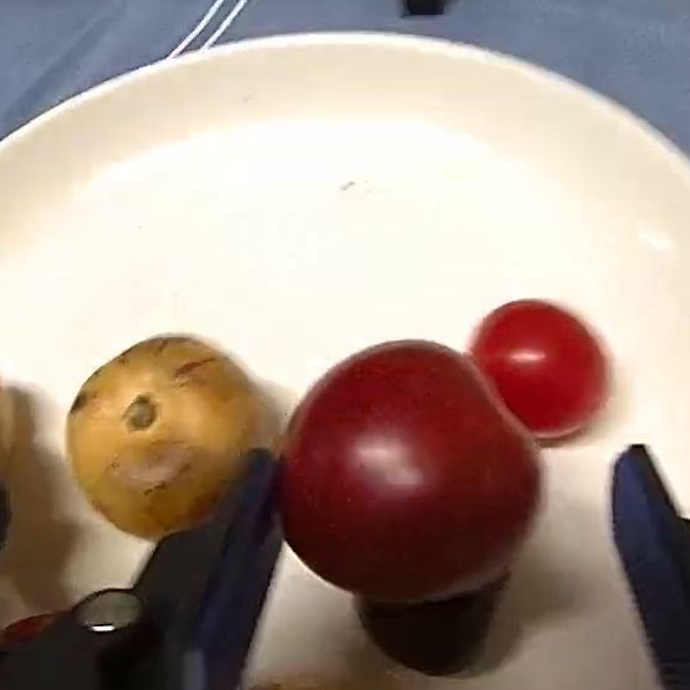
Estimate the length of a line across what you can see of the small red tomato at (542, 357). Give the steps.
Actual size ≈ 3.3 cm
Opposite edges: (503, 304), (591, 425)
Size in the image = √((591 - 503)² + (425 - 304)²) = 150 px
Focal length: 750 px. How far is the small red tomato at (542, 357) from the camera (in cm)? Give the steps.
Depth = focal length · actual size / size in the image = 750 · 3.3 / 150 = 16.5 cm
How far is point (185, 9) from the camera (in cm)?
32.3
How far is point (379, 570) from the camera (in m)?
0.104
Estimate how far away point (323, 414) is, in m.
0.112
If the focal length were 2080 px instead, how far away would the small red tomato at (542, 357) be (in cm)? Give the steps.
Depth = focal length · actual size / size in the image = 2080 · 3.3 / 150 = 45.8 cm
